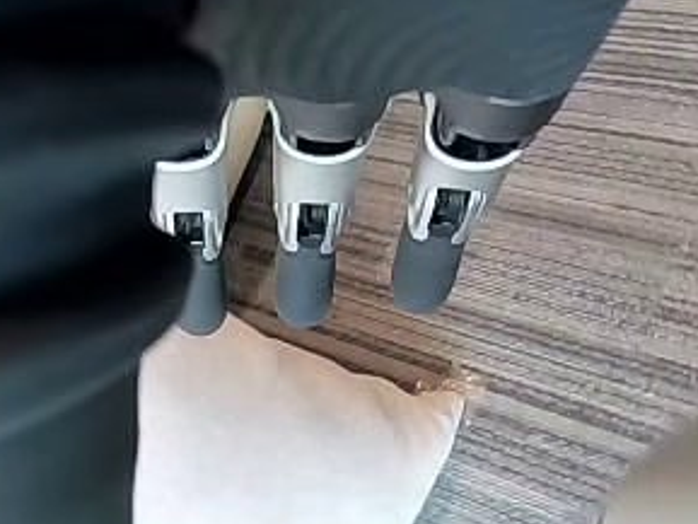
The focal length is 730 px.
The camera sees point (493, 522) at a depth of 57.0 centimetres.
As for point (322, 510) and point (452, 315), the farther away is point (452, 315).
Point (493, 522) lies at a distance from point (547, 387) of about 11.6 centimetres.
Of point (216, 25) and point (547, 387), the one farther from the camera is point (547, 387).
The real-world distance between point (216, 25) and point (322, 510) is approximately 49.1 centimetres.
The distance between the camera and point (675, 162) comes out to 63.3 centimetres.
The camera is separated from point (208, 491) by 45.4 centimetres.
